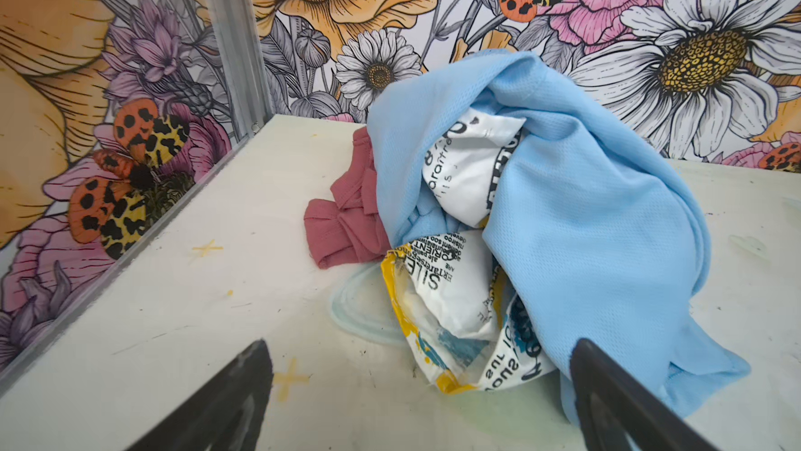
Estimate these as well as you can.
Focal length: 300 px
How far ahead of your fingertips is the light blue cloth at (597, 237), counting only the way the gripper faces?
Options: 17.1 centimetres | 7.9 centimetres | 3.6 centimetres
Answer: 7.9 centimetres
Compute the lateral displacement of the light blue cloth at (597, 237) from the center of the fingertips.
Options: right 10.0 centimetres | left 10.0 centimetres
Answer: right 10.0 centimetres
